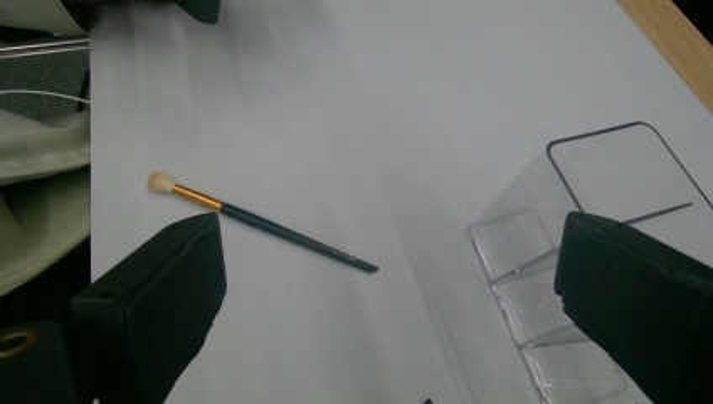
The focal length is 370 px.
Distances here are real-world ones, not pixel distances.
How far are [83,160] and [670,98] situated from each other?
504mm

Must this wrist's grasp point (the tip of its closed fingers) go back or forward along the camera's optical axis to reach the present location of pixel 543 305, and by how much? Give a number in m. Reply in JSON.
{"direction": "forward", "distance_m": 0.079}

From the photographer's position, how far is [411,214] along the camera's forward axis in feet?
0.841

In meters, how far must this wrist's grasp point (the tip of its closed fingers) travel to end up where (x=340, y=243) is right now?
0.134

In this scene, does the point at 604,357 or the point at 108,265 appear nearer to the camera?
the point at 604,357

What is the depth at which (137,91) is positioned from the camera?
27.7 cm

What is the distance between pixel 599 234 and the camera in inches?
3.02

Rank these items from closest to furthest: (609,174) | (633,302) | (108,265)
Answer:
1. (633,302)
2. (609,174)
3. (108,265)

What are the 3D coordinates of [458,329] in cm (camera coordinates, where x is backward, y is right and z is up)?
(-22.7, 6.4, -7.9)

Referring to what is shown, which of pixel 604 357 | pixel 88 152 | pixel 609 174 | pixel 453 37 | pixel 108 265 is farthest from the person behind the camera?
pixel 453 37

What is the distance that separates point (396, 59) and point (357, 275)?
191 millimetres

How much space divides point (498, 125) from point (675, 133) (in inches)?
6.16

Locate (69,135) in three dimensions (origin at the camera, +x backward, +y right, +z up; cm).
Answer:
(-30.4, -24.0, 5.6)

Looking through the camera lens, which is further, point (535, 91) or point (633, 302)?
point (535, 91)

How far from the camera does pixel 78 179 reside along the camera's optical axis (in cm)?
29.0

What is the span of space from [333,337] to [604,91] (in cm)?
31.2

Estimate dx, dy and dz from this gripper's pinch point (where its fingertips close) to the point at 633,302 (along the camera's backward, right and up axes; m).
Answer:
(0.043, 0.044, -0.013)

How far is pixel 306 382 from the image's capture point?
0.680ft

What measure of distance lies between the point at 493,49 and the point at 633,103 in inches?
5.13

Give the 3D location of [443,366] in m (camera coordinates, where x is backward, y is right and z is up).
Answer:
(-0.218, 0.052, -0.098)

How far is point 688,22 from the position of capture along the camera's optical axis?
1.307 ft

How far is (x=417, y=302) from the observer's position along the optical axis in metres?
0.232

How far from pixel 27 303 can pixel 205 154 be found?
0.471 ft

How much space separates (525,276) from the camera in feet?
0.659

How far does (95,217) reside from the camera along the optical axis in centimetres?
23.4

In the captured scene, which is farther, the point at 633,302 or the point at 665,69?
the point at 665,69

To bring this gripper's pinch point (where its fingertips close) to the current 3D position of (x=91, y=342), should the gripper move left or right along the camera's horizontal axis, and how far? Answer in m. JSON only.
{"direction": "left", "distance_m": 0.050}
